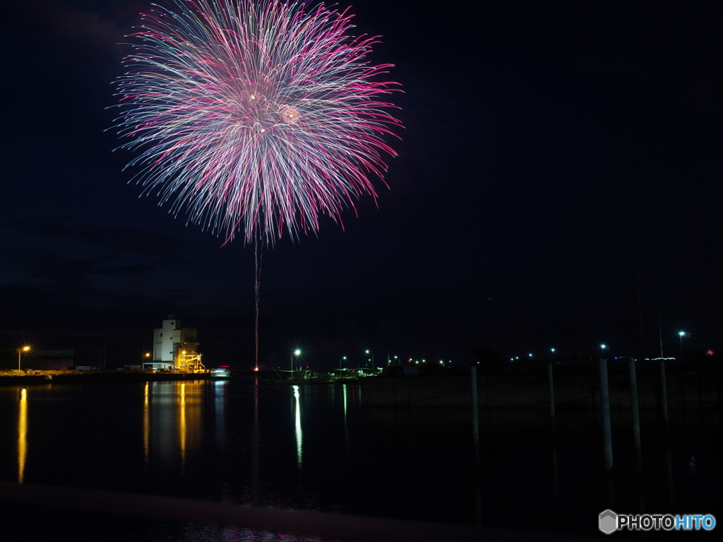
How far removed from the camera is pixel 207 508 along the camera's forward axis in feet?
44.1

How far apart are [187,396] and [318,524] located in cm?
6477

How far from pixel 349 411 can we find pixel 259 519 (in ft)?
118

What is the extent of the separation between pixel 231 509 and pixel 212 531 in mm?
1065

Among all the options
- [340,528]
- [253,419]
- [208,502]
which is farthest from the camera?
[253,419]

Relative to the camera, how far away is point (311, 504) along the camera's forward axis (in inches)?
639

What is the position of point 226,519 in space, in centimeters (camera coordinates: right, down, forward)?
(-291, 534, 1287)

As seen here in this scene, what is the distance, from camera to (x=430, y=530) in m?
11.8

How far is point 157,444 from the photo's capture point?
95.3ft

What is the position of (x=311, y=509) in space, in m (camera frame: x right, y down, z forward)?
(-1.33, 6.26, 15.72)

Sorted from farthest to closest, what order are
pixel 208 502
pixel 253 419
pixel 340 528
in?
pixel 253 419 > pixel 208 502 > pixel 340 528

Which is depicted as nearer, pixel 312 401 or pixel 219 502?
pixel 219 502

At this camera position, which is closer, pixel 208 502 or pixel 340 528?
pixel 340 528

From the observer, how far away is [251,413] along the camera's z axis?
48.5 meters

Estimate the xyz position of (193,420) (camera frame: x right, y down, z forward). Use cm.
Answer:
(-1185, 1055, 4225)

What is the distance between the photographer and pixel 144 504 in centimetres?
1384

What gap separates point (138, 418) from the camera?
1732 inches

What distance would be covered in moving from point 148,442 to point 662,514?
23548mm

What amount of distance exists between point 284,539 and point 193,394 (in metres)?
70.8

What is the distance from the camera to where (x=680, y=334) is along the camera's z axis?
65.4 metres

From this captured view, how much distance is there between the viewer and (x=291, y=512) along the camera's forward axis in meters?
12.9

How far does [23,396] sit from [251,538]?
68.5 meters

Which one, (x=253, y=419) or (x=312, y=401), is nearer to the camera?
(x=253, y=419)
